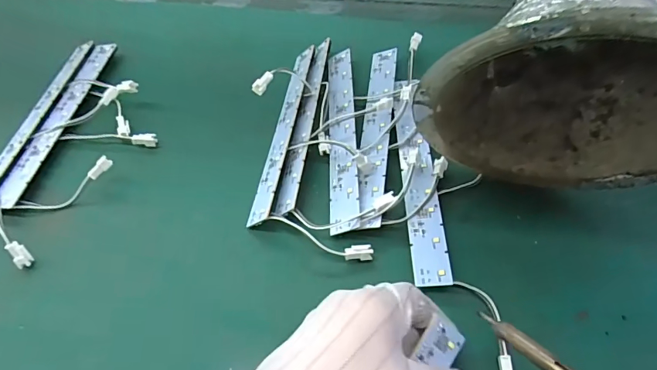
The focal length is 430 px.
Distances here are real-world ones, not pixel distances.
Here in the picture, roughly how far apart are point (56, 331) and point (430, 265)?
25.2 centimetres

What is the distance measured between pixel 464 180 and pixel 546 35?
0.504 ft

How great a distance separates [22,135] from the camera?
1.207ft

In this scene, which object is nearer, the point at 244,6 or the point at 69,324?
the point at 69,324

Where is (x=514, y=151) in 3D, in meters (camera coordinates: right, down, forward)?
(0.140, -0.025, 0.324)

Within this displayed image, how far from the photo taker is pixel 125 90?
1.246 feet

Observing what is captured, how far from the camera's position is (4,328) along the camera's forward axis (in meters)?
0.28

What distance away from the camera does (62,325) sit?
0.29 m

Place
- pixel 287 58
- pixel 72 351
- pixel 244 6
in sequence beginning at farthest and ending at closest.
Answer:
pixel 244 6 → pixel 287 58 → pixel 72 351

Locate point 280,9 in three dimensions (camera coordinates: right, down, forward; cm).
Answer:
(-5.4, -19.9, 49.0)

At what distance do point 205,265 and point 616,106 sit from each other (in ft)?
1.00

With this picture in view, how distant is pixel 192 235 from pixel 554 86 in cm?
29.2

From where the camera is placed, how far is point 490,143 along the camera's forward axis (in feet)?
1.05

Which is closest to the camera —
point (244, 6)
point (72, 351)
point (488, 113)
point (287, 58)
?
point (72, 351)

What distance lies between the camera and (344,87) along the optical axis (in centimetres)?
39.0

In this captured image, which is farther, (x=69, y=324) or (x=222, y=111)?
(x=222, y=111)

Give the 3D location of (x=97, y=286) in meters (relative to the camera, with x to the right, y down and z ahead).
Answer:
(-0.163, 0.071, 0.303)

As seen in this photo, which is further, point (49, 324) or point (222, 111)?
point (222, 111)

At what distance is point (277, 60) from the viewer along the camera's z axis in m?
0.44

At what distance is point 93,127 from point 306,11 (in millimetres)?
255

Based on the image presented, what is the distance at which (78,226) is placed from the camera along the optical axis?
32.9 cm

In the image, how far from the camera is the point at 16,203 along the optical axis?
1.087ft

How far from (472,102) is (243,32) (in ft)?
0.89
